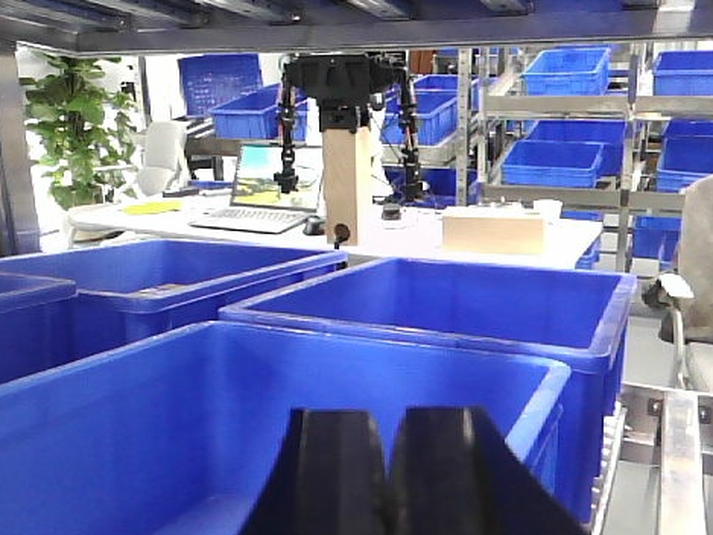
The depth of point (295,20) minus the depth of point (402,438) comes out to 830 millimeters.
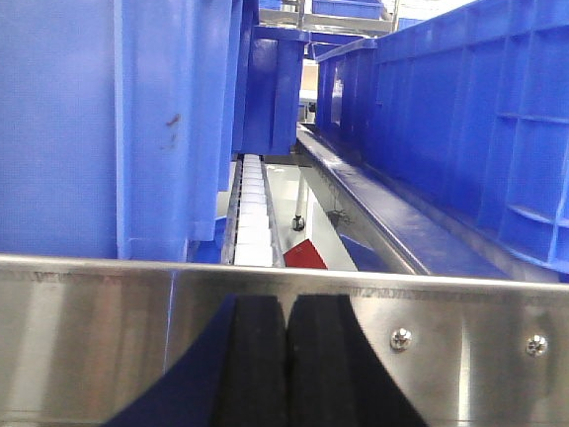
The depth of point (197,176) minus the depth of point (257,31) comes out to -430 millimeters.
